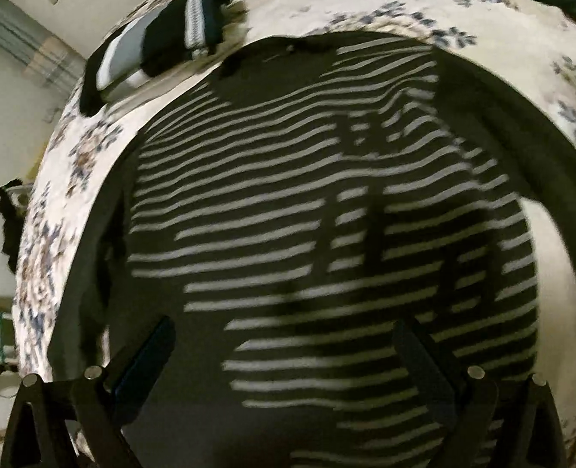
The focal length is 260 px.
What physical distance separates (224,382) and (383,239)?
7.90 inches

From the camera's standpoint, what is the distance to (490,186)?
7.75 inches

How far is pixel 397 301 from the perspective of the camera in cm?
19.9

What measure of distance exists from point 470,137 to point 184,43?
1.363 feet

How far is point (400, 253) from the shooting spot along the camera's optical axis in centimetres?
20.9

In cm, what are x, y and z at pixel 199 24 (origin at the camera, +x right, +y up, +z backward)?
(-14.0, 33.8, -30.9)

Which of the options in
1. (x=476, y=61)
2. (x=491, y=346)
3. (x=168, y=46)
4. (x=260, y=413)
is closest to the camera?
(x=491, y=346)

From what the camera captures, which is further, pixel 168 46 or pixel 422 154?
pixel 168 46

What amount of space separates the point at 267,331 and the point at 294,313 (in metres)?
0.029

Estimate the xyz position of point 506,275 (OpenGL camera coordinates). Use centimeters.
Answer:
(19.1, -3.5, -17.0)

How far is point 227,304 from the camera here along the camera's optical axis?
24.2 centimetres

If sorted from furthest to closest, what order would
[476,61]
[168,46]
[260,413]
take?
[168,46] > [476,61] > [260,413]

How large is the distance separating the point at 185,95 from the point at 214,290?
305 millimetres

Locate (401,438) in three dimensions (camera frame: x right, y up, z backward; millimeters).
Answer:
(98, -173, -160)

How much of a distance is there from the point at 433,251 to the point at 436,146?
10.7 centimetres

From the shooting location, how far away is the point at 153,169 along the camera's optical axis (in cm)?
32.6

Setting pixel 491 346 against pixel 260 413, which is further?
pixel 260 413

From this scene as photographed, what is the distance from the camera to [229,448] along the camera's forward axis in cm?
19.8

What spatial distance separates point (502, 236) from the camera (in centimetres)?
18.1

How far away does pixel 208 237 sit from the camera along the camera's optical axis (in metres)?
0.268

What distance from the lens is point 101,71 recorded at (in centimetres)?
32.1

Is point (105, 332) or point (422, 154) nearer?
point (422, 154)

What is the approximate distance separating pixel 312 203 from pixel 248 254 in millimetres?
77
